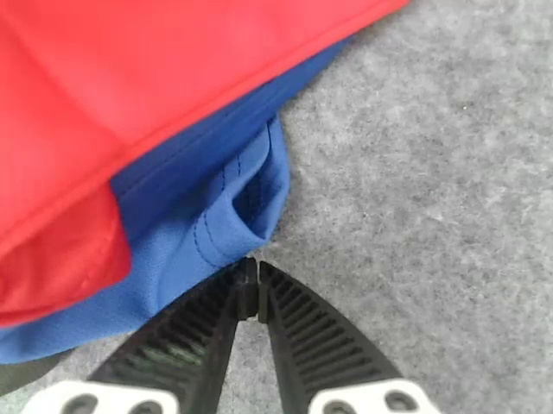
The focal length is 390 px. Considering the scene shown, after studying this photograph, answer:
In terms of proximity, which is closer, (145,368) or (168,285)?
(145,368)

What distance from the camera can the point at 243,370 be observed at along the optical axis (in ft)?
0.468

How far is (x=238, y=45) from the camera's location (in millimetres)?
142

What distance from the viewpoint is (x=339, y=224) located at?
0.474ft

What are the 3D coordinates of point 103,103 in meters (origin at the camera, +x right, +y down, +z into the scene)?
(-0.060, -0.035, 0.130)

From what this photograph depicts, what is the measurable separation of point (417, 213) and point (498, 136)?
41mm

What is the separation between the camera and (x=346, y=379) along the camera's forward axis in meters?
0.082

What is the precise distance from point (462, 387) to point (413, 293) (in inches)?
1.41

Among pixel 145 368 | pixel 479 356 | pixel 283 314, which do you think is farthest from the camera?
pixel 479 356

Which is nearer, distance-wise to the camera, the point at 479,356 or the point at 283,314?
the point at 283,314

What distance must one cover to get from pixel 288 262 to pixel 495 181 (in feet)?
0.266

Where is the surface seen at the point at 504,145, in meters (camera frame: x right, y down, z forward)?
(0.080, -0.023, 0.143)

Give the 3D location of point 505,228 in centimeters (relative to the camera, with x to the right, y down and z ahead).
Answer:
(7.9, 0.8, 14.1)

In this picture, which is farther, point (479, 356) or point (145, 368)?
point (479, 356)

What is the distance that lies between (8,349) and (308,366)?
118 millimetres

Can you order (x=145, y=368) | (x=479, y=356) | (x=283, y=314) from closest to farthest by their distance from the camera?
1. (x=145, y=368)
2. (x=283, y=314)
3. (x=479, y=356)

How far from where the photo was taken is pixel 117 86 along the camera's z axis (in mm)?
131

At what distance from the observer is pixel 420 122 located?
146 mm

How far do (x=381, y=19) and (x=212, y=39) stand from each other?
0.211 ft

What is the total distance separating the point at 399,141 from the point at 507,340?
0.080m

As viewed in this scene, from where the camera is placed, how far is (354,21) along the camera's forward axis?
5.67 inches

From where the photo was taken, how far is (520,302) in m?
0.138

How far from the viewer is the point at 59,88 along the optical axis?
12.8cm
